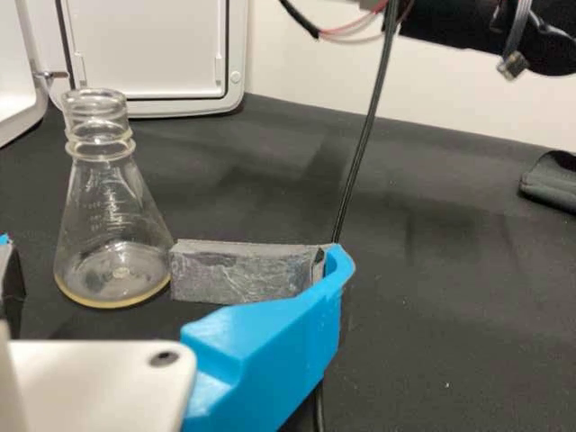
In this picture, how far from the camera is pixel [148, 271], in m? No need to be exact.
About 0.27 m
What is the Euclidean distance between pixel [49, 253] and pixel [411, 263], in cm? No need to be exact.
About 30 cm
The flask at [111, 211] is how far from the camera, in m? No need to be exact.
About 0.25 m
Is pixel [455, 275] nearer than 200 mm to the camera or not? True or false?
False
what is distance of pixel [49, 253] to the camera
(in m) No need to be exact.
About 0.32 m
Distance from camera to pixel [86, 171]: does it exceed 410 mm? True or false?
False
